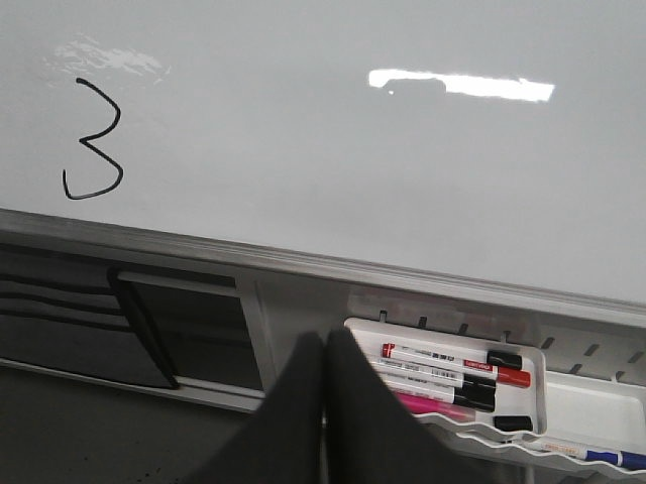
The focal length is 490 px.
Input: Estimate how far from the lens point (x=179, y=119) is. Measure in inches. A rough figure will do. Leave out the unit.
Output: 15
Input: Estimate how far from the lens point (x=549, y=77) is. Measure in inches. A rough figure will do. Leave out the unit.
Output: 13
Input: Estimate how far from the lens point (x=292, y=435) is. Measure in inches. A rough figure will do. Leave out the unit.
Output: 3
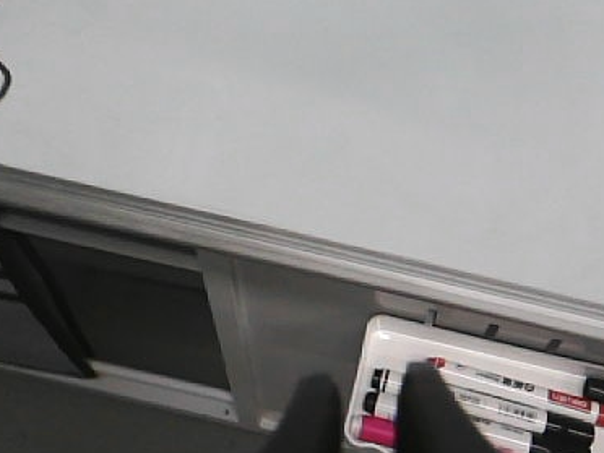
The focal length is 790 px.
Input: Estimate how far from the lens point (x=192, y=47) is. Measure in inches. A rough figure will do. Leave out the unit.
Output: 14
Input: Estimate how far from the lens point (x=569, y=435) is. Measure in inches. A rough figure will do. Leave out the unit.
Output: 19
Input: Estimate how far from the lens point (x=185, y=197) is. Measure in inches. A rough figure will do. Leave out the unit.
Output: 16
